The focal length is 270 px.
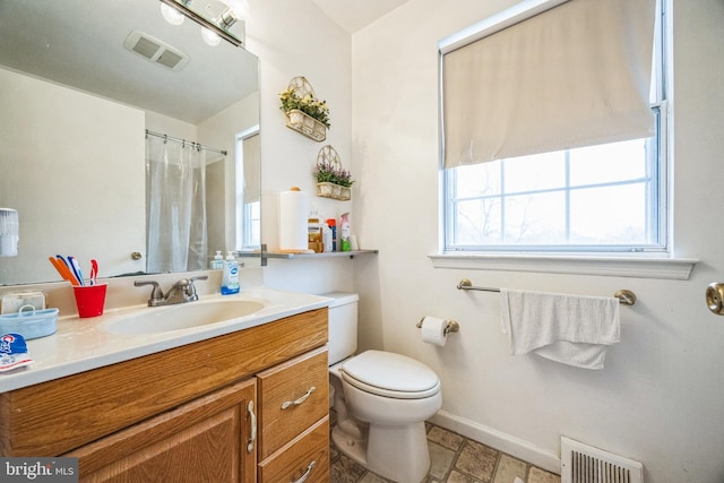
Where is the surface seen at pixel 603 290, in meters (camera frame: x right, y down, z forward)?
(0.99, 0.20, 1.09)

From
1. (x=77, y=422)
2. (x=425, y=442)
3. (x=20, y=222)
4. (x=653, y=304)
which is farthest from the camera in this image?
(x=425, y=442)

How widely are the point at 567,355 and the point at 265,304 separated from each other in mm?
1232

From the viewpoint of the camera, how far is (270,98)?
134 cm

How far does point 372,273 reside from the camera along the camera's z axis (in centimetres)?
173

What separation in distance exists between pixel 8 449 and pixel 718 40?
2.11 metres

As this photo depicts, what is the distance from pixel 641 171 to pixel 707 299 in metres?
0.69

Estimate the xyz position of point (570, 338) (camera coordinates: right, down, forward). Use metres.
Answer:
(0.85, 0.40, 1.09)

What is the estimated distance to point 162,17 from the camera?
101 cm

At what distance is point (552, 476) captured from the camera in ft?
3.83

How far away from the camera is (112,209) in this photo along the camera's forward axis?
2.92ft

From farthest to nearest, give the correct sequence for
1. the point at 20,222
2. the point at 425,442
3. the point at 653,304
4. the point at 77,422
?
1. the point at 425,442
2. the point at 653,304
3. the point at 20,222
4. the point at 77,422

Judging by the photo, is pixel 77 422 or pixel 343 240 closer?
pixel 77 422

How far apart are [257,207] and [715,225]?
1.77 m

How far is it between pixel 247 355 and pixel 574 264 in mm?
1304

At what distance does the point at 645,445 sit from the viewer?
1.04 metres

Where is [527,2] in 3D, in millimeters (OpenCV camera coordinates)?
(770, -1109, 1239)

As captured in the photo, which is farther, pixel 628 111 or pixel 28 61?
pixel 628 111

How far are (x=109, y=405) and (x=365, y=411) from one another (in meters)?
0.89

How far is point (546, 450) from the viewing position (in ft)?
3.97

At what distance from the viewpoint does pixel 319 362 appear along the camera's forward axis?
0.92 metres

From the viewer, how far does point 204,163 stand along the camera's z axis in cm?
114

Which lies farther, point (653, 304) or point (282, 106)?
point (282, 106)
